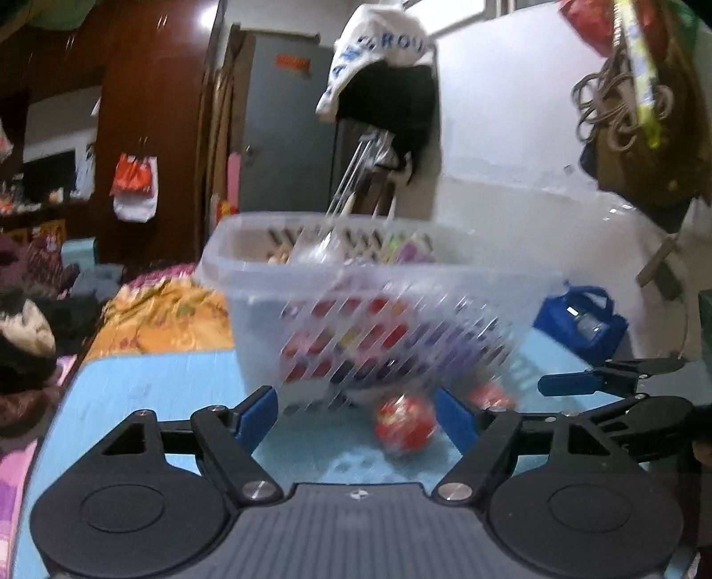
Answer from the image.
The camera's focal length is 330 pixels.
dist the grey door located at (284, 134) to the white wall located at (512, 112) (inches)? Straight line: 78.5 in.
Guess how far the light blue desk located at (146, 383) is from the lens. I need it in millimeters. That's 251 mm.
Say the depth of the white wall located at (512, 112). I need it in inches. The camera is 32.9 in from the white wall located at (512, 112).
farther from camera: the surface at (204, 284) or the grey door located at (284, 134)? The grey door located at (284, 134) lies farther out.
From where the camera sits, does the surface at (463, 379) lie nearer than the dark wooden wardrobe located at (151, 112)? Yes
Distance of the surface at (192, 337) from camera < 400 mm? No
